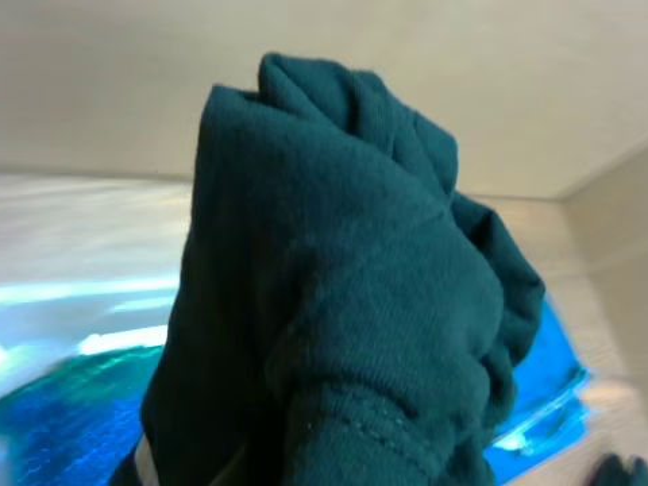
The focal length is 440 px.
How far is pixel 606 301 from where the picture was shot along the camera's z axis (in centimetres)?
87.1

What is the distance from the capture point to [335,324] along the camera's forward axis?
0.07 m

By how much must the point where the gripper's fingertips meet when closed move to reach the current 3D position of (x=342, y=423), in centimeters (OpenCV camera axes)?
(0.1, -1.0, -3.6)

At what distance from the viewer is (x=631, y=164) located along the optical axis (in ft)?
2.72

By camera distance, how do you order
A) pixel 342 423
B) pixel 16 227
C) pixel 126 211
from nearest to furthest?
pixel 342 423
pixel 16 227
pixel 126 211

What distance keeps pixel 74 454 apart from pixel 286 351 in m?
0.41

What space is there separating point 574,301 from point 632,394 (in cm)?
20.7

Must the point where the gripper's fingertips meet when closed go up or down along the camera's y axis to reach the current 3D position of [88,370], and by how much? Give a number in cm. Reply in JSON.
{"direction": "down", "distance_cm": 8.6}

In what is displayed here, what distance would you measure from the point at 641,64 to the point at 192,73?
547 millimetres

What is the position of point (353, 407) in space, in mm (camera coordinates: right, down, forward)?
(4, 23, 60)

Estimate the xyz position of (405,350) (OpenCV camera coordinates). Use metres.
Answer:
(0.012, 0.016, 0.064)

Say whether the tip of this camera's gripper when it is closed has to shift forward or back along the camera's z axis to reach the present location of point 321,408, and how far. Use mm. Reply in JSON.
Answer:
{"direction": "back", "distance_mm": 34}

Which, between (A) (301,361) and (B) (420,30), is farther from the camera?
(B) (420,30)

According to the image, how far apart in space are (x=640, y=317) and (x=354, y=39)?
78.7 cm

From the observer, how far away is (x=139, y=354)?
437 millimetres

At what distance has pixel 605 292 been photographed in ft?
2.86

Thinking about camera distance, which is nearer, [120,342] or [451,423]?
[451,423]

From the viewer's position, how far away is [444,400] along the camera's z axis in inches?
2.50

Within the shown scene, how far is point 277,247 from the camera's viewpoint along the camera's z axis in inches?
2.96

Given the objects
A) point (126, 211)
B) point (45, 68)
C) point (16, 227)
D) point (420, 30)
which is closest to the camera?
point (45, 68)

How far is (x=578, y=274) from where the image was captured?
889 millimetres

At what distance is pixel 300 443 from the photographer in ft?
0.20

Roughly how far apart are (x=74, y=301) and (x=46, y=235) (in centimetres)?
7.4

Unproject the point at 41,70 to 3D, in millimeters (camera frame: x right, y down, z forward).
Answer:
(-221, -134, 344)

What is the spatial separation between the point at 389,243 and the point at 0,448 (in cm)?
44.1

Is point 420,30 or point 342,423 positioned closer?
point 342,423

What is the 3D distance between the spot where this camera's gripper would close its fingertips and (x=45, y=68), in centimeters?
37.0
